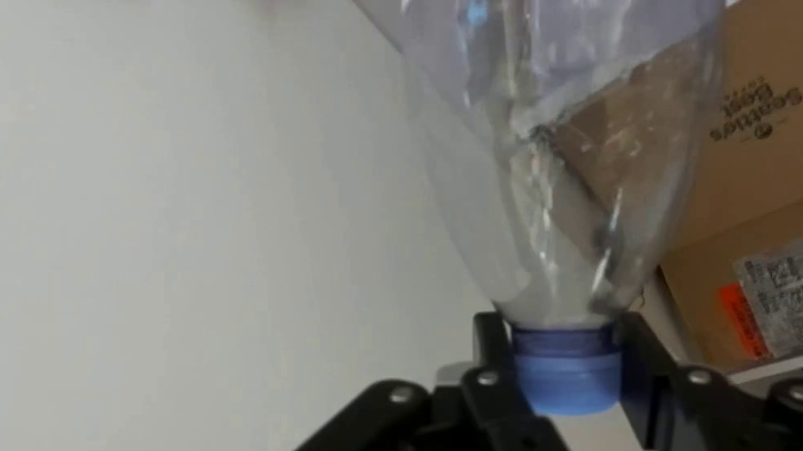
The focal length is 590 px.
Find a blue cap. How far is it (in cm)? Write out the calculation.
Position in the image: (566, 359)
Opposite edges: (566, 330), (568, 414)
Size in pixels = √((568 − 566)² + (414 − 330)²) = 84 px
Actual size ≈ 2.2 cm
Distance from the camera = focal length × actual size / size in pixels = 590 × 2.2 / 84 = 15.5 cm
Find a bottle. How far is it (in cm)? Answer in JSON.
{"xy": [556, 207], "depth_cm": 14.5}
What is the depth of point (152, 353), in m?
0.196
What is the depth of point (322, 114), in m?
0.274
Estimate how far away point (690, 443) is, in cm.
10.7
